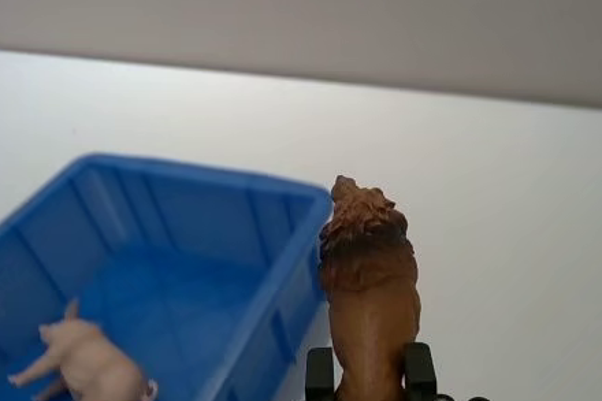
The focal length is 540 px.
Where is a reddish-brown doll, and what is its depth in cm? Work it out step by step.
Location: (367, 293)
Opposite edges: (330, 327), (419, 320)
Span in pixels = sqrt((419 - 330)^2 + (327 - 320)^2) = 89 px
Actual span ≈ 2.9 cm
Distance from the camera = focal length * actual span / span in pixels = 540 * 2.9 / 89 = 17.6 cm
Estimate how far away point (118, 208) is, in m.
0.359
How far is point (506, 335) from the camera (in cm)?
30.4
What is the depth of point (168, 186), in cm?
33.0
